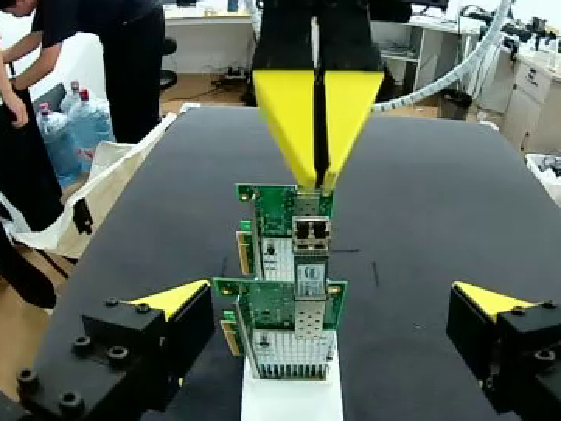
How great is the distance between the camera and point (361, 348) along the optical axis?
27.6 cm

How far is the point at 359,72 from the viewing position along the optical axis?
10.9 centimetres

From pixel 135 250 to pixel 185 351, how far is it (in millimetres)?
314

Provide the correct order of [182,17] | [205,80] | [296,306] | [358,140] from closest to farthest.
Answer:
[296,306], [358,140], [182,17], [205,80]

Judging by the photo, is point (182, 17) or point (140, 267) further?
point (182, 17)

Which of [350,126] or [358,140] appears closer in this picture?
[350,126]

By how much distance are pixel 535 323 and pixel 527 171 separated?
57.7 centimetres

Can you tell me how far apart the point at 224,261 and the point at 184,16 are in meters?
2.426

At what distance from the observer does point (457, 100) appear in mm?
2009

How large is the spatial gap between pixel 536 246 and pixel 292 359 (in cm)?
36.6

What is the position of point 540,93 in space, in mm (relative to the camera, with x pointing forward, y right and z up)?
(1325, 1449, 622)

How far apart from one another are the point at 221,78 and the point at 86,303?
285.1 cm

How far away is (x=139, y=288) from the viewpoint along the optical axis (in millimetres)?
327

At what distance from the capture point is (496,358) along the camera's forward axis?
0.212 ft

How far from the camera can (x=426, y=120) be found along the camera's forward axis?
2.031ft

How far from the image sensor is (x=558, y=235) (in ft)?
1.154

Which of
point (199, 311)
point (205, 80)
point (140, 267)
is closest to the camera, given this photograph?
point (199, 311)

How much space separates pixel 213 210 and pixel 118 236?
0.432 feet

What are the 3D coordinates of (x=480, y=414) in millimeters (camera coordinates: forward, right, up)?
(207, 163, -189)

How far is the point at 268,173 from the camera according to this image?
48.2 cm

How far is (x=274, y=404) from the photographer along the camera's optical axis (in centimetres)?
23.3

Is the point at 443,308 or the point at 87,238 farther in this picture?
the point at 87,238

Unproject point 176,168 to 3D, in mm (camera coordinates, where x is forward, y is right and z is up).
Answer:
(495, -165, 62)
